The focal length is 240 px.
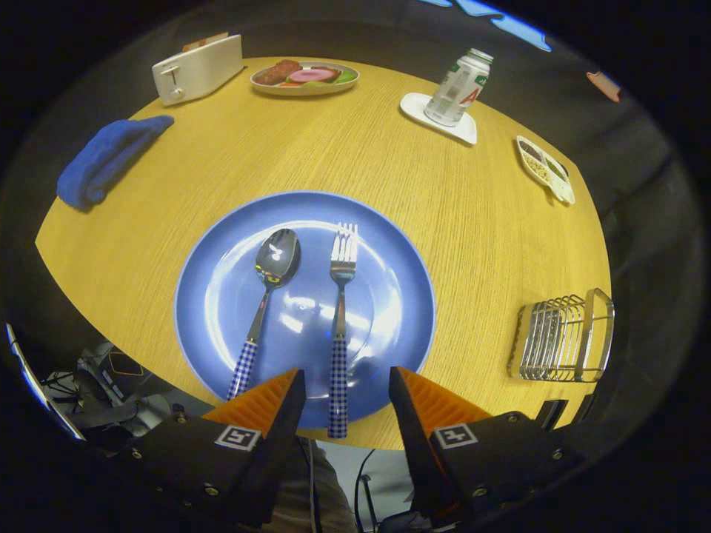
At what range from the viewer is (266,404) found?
0.309 ft

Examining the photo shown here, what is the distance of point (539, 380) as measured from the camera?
15.9cm

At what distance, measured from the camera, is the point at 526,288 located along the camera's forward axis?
0.795 feet

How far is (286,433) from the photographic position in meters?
0.077

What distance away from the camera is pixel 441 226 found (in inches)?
9.69

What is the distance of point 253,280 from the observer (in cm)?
18.7

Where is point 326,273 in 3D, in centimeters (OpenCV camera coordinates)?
(-2.4, 0.7, 20.1)

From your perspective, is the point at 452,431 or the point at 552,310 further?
the point at 552,310

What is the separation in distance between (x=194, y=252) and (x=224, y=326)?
0.072 metres

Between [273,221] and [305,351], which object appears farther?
[273,221]

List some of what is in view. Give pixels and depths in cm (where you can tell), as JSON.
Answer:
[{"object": "blue plate", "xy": [218, 295], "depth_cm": 17.5}, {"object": "spoon", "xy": [271, 282], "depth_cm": 18.2}, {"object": "white toaster", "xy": [197, 68]}, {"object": "white coaster", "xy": [462, 130], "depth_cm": 32.3}, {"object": "folded blue cloth", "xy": [109, 160]}, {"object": "small divided snack dish", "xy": [544, 169]}]

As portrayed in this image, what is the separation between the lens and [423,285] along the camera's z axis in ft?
0.632

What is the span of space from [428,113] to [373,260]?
330 mm

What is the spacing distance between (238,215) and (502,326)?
286mm

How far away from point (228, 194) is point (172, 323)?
0.512ft

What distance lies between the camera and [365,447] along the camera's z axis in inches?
6.22

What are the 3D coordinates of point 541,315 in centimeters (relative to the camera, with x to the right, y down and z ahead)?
(19.4, 5.6, 19.2)

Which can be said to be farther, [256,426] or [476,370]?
[476,370]
